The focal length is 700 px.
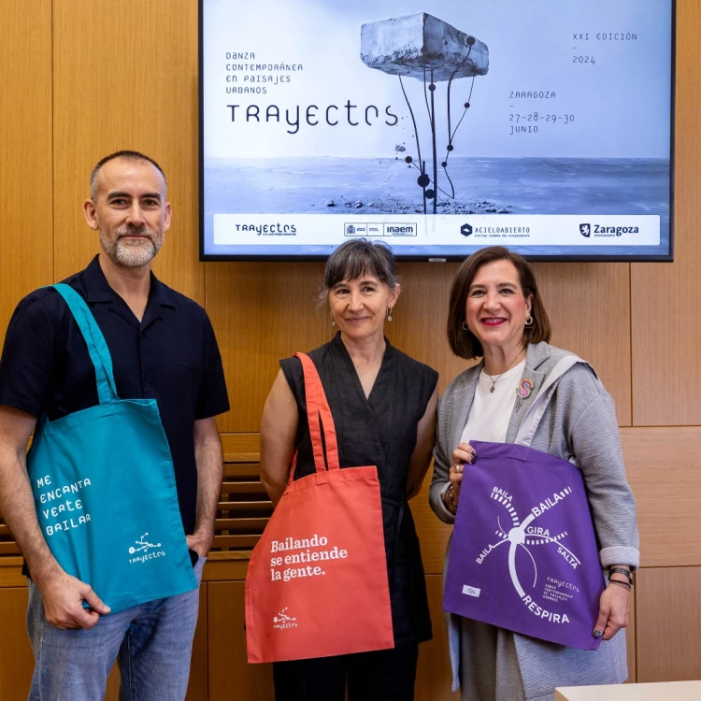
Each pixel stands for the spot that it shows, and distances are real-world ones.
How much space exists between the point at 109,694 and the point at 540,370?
74.2 inches

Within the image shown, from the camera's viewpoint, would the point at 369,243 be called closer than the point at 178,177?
Yes

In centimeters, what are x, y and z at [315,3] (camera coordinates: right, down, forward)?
(-12, -117, 234)

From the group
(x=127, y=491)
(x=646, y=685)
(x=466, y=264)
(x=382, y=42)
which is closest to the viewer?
(x=646, y=685)

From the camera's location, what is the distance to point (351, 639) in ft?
5.53

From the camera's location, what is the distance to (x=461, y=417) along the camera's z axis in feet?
5.87

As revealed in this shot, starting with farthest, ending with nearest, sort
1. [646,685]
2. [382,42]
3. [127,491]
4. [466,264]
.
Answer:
[382,42] → [466,264] → [127,491] → [646,685]

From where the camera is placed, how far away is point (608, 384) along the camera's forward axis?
8.58ft

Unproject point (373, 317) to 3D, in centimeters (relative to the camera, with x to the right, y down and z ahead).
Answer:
(6, -9, 187)

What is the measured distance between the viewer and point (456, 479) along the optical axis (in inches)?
66.5

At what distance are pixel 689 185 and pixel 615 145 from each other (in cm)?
42

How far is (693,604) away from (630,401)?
785 mm

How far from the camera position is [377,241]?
2180 mm

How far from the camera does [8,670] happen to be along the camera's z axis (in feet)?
7.84

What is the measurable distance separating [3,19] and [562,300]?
87.3 inches

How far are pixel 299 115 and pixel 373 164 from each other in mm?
297

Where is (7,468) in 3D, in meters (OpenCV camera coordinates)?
(-0.72, 0.25, 1.47)

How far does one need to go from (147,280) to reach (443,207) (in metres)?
1.11

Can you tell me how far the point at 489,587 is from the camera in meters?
1.60

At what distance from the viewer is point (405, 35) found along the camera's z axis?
2.37 meters

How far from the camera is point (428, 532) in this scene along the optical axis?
251 centimetres

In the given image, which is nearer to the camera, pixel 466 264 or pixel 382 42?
pixel 466 264

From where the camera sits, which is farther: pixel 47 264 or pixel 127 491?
pixel 47 264
